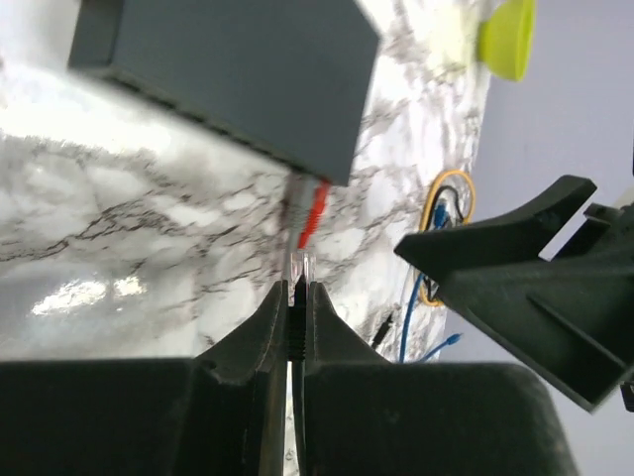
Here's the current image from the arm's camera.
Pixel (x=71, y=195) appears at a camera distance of 13.2 cm.
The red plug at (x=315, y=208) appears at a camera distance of 23.7 cm.
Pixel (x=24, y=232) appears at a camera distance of 12.3 cm.
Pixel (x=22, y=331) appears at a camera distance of 12.7 cm.
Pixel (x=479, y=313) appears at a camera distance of 15.6 cm.
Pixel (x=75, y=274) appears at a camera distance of 13.9 cm.
